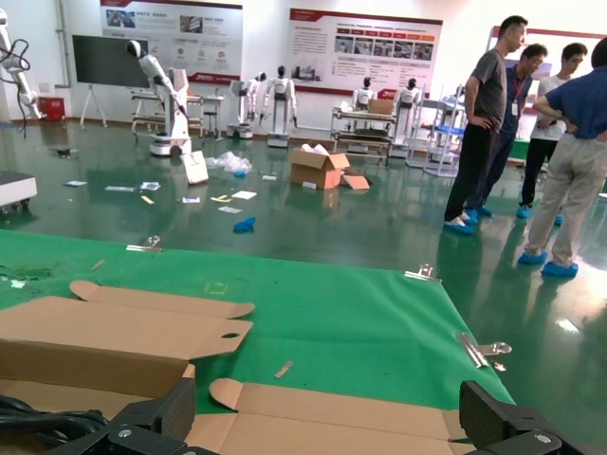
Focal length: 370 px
How far does point x=536, y=243 lie from the point of view of this shot?
A: 2.74 m
B: 1.49 m
C: 0.81 m
D: 5.03 m
A: 2.74 m
How far does point x=276, y=174 lie from the point of view of this shot?
A: 2.32 m
B: 4.79 m
B: 4.79 m
How far does point x=220, y=81 lie from the point of view of this shot?
A: 1.59 m
B: 0.80 m
C: 6.35 m
D: 3.18 m
C: 6.35 m
How far does point x=398, y=434 lie from the point of view of this shot?
A: 0.19 m
B: 0.39 m
B: 0.39 m
